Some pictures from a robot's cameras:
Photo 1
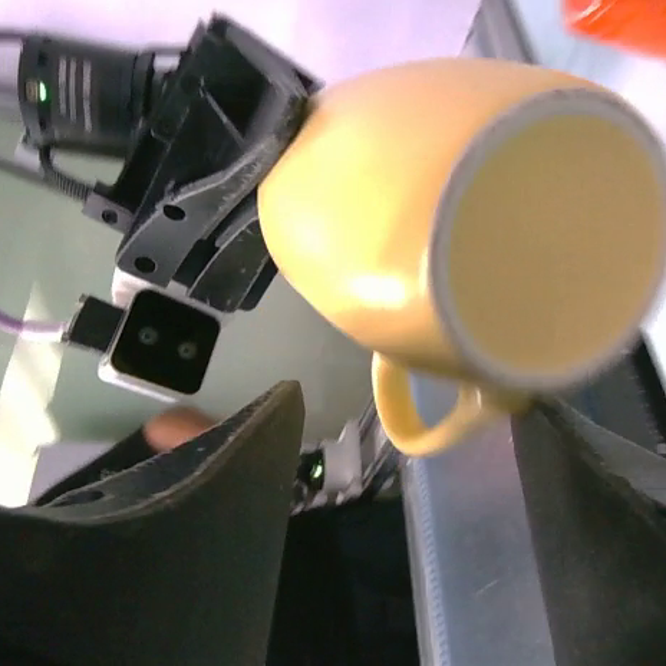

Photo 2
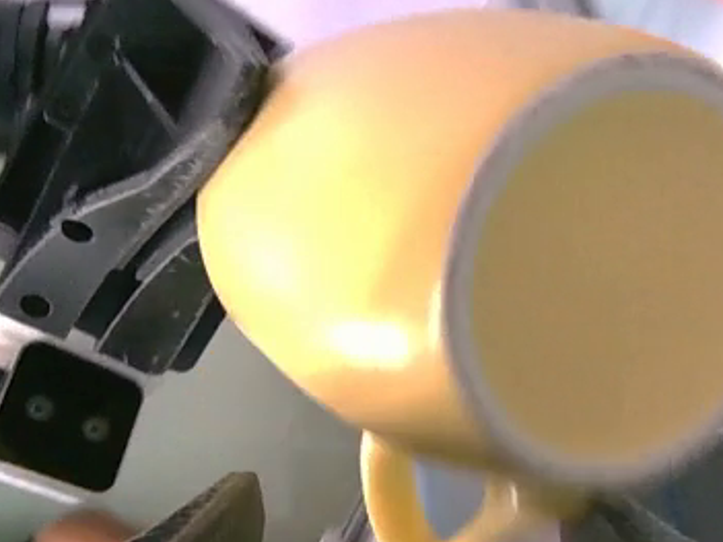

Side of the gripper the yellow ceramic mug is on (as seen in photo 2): right
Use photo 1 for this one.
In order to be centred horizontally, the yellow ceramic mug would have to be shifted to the left.
